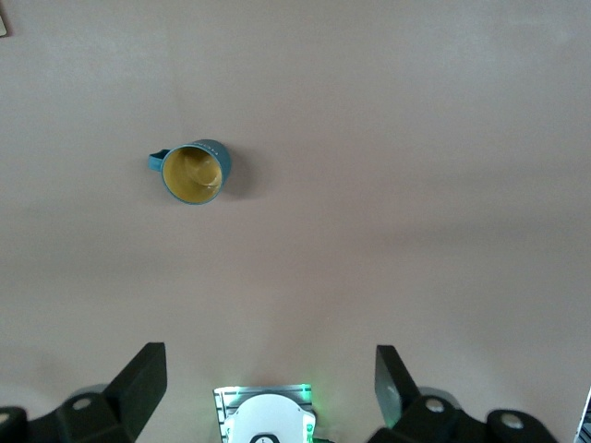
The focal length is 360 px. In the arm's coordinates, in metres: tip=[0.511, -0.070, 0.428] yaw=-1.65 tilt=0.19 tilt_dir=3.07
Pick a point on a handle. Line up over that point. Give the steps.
Handle: at (154, 161)
Where the gripper would land: (287, 178)
Offset right in the image ≈ -0.178 m
Offset up in the image ≈ 0.041 m
Image right, in the arm's axes = (cos(yaw), sin(yaw)) = (cos(-1.65), sin(-1.65)) = (-0.079, -0.997)
Image up, in the arm's axes = (-sin(yaw), cos(yaw)) = (0.997, -0.079)
Move = offset right × image right + offset up × image up = -0.178 × (-0.079, -0.997) + 0.041 × (0.997, -0.079) = (0.055, 0.174) m
Target = tip + move = (0.511, -0.070) + (0.055, 0.174) = (0.566, 0.104) m
Distance to move = √(0.055² + 0.174²) = 0.182 m
Lined up already (within 0.02 m)? 0.182 ≥ 0.02, so no
